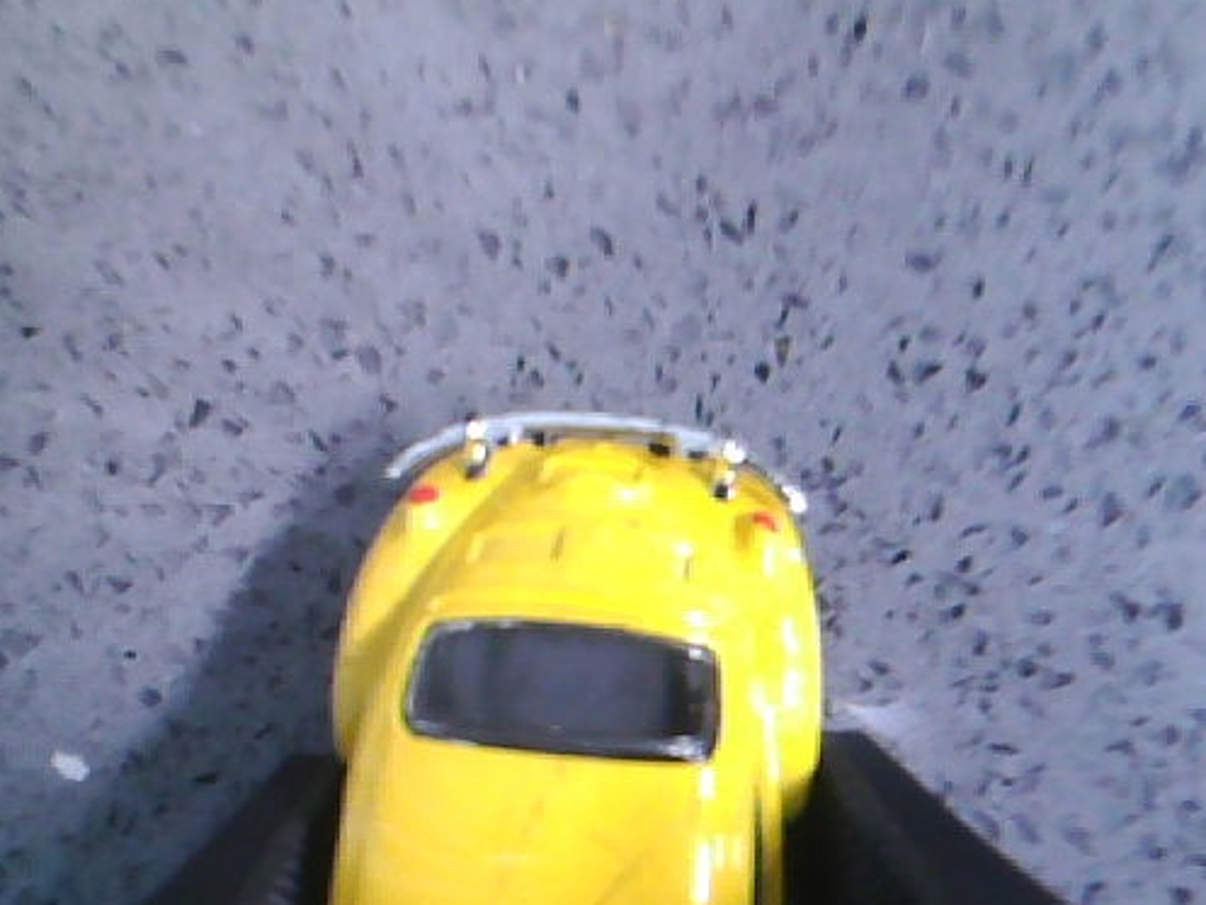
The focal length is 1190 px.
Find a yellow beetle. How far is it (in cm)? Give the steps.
Position in the image: (581, 658)
Edges: (347, 777), (805, 793)
Apparent size = sqrt((805 - 347)**2 + (793 - 777)**2) = 458 px
Real size ~ 4.0 cm
Depth = focal length * real size / apparent size = 1190 * 4.0 / 458 = 10.4 cm
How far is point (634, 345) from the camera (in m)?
0.15
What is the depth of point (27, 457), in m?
0.15
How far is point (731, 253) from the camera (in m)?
0.15
